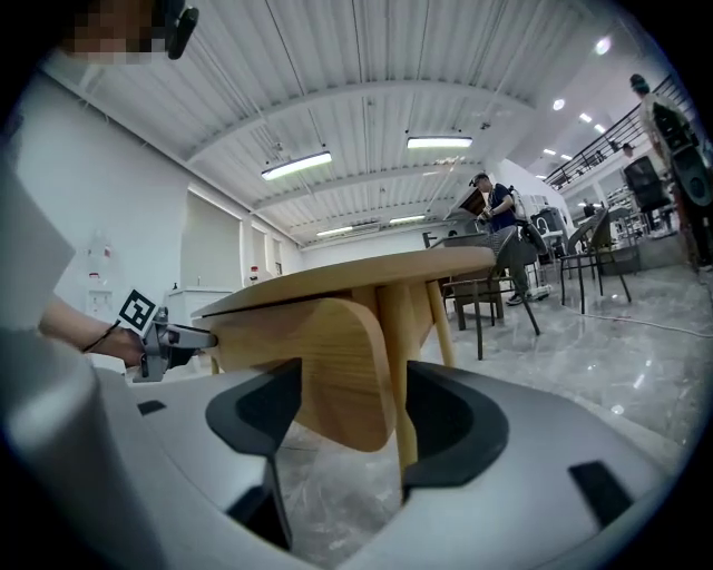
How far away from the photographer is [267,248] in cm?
442.3

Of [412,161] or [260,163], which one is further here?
[412,161]

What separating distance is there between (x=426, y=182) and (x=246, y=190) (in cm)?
430.3

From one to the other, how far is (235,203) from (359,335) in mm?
4332

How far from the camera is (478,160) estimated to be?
2920mm

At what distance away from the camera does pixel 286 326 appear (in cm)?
11.7

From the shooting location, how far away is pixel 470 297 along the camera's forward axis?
1228 millimetres

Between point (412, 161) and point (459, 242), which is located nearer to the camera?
point (459, 242)

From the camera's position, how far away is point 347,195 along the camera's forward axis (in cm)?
405.3

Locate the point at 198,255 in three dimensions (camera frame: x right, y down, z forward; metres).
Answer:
(-2.516, -0.419, 2.153)

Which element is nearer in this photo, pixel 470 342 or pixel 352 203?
pixel 470 342

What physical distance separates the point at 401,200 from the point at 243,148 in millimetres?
4223

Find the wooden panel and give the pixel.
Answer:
(333, 367)

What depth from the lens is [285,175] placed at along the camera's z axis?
2900 mm

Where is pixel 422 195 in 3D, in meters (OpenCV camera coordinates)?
(2.062, -2.565, 4.499)

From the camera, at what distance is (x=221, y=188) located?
2.418 m

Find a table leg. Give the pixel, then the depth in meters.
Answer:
[396, 367], 0.140 meters

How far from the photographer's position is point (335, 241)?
5.538 metres

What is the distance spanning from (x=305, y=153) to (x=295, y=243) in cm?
372.7
